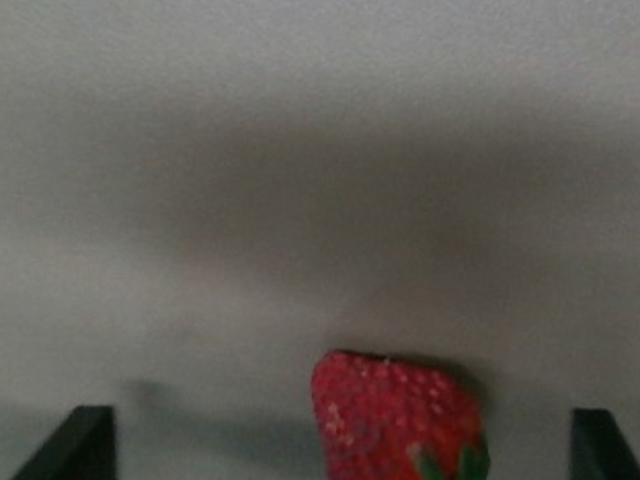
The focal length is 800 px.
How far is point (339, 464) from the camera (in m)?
0.144
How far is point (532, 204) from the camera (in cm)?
15.4
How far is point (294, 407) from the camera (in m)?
0.162
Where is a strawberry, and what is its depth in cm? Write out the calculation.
Pixel: (398, 421)
Edges: (327, 460), (483, 432)
Size in pixels = √((483 - 327)² + (460 - 432)²) = 158 px
True size ≈ 2.9 cm
Depth = focal length × true size / size in pixels = 800 × 2.9 / 158 = 14.7 cm
